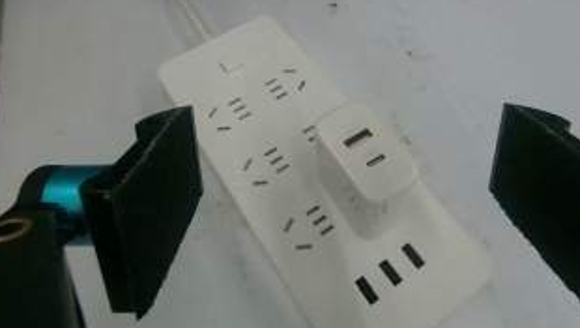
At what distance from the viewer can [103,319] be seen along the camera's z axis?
0.220 m

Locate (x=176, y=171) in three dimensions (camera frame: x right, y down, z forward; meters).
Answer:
(-0.027, 0.002, 0.098)

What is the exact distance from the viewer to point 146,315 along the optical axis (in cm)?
21.9

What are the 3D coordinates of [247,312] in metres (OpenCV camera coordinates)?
(-0.022, 0.077, 0.216)

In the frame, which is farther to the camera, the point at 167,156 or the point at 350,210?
the point at 350,210

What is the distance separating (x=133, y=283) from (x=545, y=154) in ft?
0.295

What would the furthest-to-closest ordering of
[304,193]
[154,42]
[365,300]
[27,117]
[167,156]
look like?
[154,42] → [27,117] → [304,193] → [365,300] → [167,156]

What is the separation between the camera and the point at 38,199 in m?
0.081

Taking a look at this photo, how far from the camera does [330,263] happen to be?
19.5 cm

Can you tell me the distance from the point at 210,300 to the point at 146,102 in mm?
145

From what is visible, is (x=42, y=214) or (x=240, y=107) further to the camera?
(x=240, y=107)

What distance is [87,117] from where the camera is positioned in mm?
285

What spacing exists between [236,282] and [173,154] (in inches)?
5.63

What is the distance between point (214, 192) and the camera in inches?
9.83

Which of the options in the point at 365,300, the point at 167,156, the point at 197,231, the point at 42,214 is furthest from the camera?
the point at 197,231

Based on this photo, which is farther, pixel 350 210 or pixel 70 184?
pixel 350 210

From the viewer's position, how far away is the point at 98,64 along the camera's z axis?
308 mm

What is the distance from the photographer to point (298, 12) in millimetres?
319

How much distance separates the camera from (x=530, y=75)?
0.896 ft

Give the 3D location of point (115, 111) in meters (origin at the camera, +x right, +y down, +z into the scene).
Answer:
(-0.120, -0.036, 0.286)

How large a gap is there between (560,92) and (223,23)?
0.250 m

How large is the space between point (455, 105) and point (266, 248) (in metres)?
0.160

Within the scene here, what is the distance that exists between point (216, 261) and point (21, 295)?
176 millimetres
